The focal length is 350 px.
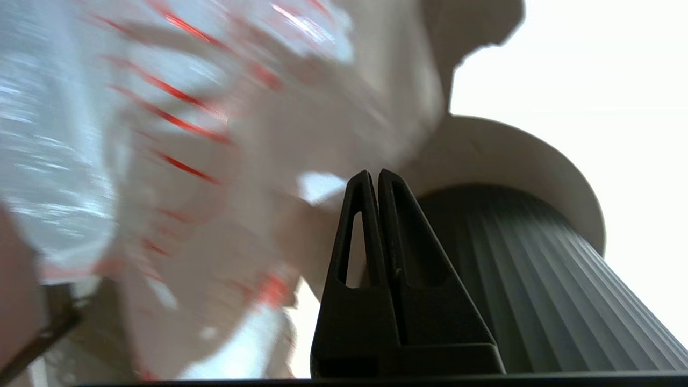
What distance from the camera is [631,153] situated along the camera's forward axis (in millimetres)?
303

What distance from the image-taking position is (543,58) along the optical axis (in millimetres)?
282

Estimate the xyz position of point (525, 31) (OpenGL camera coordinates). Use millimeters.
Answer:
(144, 133, -276)

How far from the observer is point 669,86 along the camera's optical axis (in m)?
0.277

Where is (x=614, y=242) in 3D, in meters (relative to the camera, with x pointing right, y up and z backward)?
(0.265, -0.044, -0.340)

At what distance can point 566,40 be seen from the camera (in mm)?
275

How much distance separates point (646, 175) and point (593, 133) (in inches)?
2.56

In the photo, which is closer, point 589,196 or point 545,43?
point 545,43

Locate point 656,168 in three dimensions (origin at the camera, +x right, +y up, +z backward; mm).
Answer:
(274, 26, -305)

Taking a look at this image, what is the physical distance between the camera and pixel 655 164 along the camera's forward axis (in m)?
0.304

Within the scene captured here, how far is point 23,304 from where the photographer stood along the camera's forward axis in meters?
0.395

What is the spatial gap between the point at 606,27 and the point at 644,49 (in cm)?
3.5

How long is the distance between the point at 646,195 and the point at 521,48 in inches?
7.14

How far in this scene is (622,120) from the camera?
0.293 m

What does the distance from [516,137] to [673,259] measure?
8.12 inches

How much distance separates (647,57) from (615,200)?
12.5cm

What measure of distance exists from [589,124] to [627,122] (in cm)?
2.9

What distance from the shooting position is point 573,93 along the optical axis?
0.952ft

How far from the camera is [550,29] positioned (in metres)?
0.274
